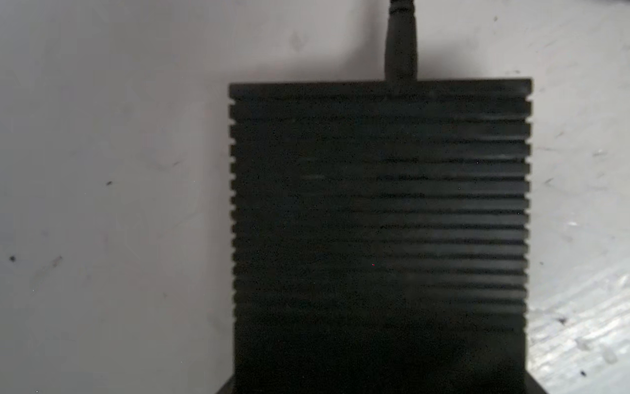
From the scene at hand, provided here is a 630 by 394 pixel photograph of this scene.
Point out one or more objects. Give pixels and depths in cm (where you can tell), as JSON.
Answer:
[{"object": "switch", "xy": [379, 214]}, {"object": "barrel power plug", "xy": [401, 35], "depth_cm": 7.7}]

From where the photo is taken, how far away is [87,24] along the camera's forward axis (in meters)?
0.120

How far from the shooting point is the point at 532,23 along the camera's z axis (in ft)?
0.265

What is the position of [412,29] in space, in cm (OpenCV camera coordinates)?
(2.4, -3.8, 7.7)

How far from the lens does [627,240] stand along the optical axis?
0.254ft

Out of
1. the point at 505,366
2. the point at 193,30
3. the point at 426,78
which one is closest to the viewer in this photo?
the point at 505,366

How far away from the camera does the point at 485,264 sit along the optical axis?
0.064 meters

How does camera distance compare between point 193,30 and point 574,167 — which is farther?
point 193,30

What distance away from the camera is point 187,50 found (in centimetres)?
11.1

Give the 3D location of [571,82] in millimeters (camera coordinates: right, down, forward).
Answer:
(70, -29, 79)

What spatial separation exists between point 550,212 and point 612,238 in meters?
0.018

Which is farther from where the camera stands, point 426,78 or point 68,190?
point 68,190

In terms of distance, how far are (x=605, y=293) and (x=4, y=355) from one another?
19.2 centimetres

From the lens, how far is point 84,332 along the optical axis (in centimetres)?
12.7

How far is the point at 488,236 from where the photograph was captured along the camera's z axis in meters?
0.063

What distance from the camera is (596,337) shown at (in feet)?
0.267

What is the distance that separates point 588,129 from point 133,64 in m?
0.137

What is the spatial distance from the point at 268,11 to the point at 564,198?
0.099 metres
